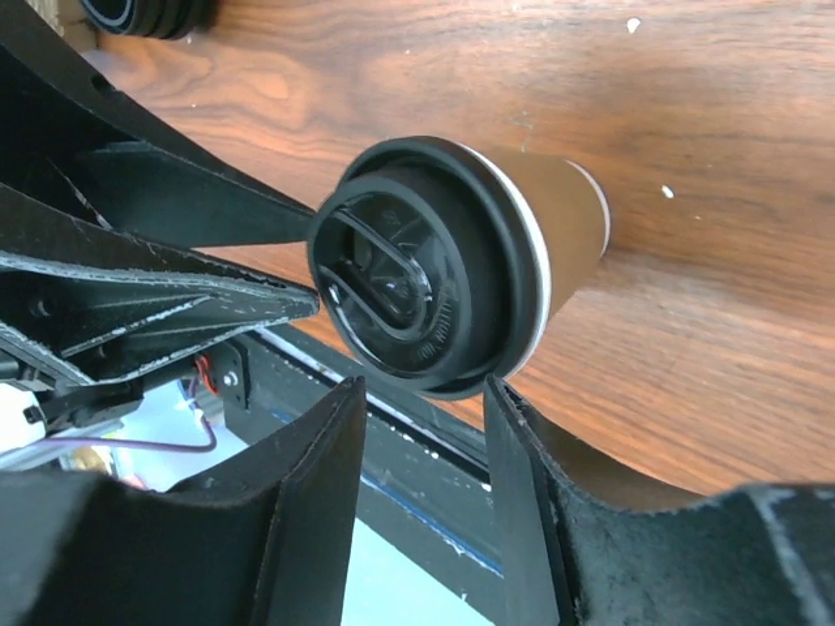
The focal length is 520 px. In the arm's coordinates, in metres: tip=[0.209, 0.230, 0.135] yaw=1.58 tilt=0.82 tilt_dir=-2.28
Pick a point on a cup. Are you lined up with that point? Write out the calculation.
Cup: pixel (437, 268)
Spot straight below the gripper: (443, 371)
Offset right in the image ≈ -0.006 m
Offset up in the image ≈ 0.031 m
Image right, in the arm's axes = (cos(yaw), sin(yaw)) = (cos(1.58), sin(1.58)) = (-0.009, 1.000)
Image up, in the arm's axes = (-sin(yaw), cos(yaw)) = (-1.000, -0.009)
Move = offset right × image right + offset up × image up = -0.006 × (-0.009, 1.000) + 0.031 × (-1.000, -0.009) = (-0.031, -0.006) m
Target = tip + move = (0.209, 0.230) + (-0.031, -0.006) = (0.178, 0.224) m
Distance to move = √((-0.031)² + (-0.006)²) = 0.032 m
Lined up (within 0.02 m)? 0.032 ≥ 0.02, so no
